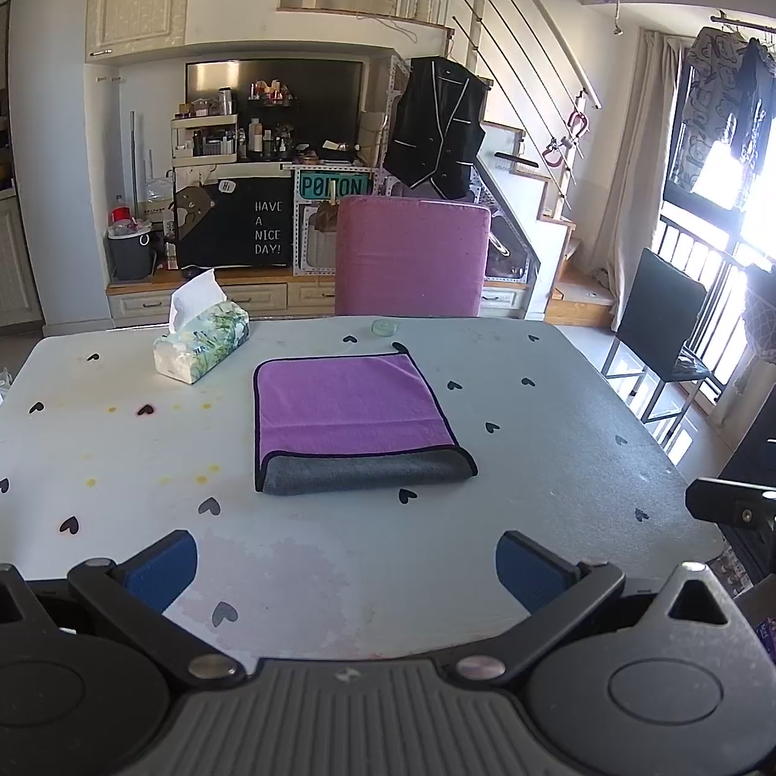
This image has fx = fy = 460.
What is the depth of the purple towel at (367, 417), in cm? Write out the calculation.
Actual size ≈ 29.5 cm
Opposite edges: (254, 427), (443, 412)
Size in pixels = √((443 − 254)² + (427 − 412)²) = 190 px
Distance from the camera = focal length × actual size / size in pixels = 460 × 29.5 / 190 = 71.4 cm
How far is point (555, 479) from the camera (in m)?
0.625
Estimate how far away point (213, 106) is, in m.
1.707
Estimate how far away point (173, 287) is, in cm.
215.9
